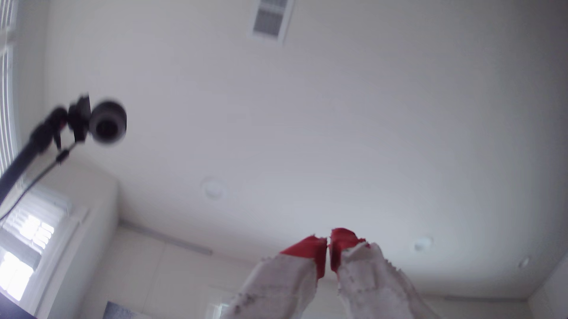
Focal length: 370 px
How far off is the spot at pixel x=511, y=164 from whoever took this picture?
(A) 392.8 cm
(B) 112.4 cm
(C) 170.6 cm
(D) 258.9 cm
C

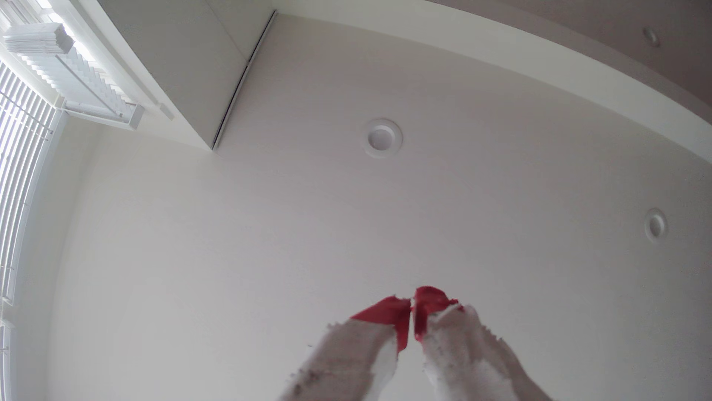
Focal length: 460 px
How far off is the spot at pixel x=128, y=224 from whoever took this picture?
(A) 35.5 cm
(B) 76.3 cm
B

